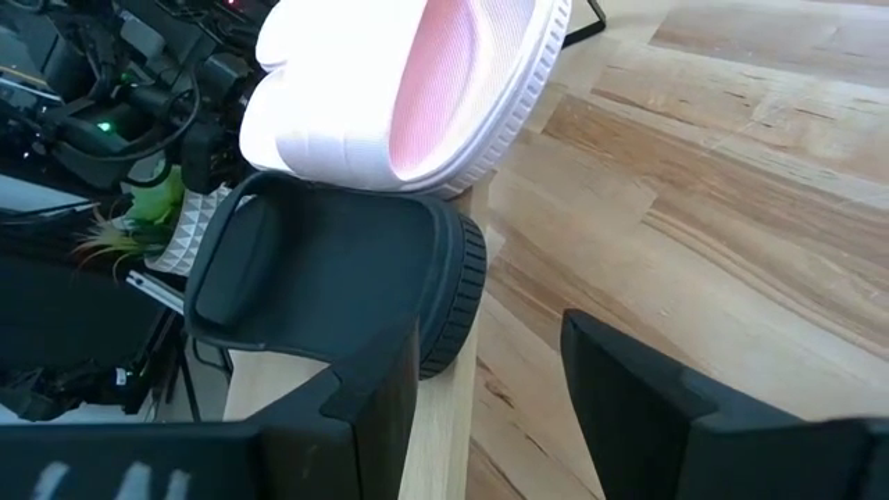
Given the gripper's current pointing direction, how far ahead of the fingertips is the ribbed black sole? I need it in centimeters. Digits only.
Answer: 5.1
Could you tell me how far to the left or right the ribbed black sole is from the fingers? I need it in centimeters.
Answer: left 0.5
